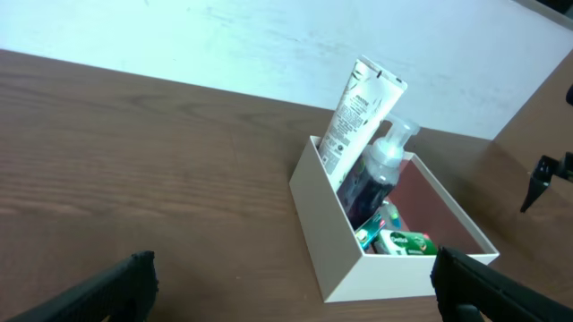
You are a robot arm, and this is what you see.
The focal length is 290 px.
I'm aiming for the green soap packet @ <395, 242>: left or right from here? right
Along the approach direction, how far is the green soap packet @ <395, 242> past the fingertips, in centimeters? 22.3 cm
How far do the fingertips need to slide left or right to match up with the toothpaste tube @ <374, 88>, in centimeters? right by 9.5 cm
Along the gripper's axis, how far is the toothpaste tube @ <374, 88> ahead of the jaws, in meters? 0.256 m
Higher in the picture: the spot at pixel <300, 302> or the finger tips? the finger tips
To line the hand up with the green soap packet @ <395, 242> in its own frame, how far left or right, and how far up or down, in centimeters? right by 13.9 cm; down by 19.0 cm
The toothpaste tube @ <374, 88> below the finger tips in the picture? no
